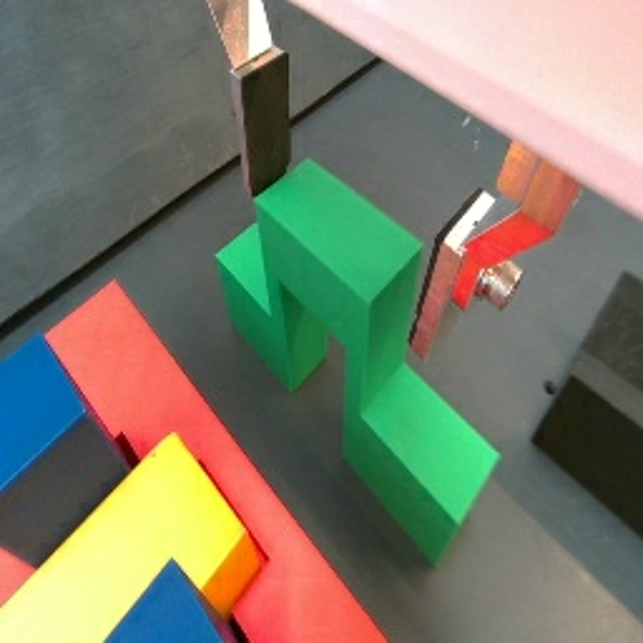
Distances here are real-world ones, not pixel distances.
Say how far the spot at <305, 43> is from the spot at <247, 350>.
24.6 centimeters
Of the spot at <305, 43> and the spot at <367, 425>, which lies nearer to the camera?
the spot at <367, 425>
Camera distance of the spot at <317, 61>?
37.7 centimeters
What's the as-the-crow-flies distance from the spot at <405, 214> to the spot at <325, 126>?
11.6 centimeters
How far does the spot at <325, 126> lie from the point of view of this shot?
36.8 centimeters
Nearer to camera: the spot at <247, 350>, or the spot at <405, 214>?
the spot at <247, 350>
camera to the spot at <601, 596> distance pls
17.3 centimeters
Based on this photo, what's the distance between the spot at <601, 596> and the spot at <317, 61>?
36.8 centimeters
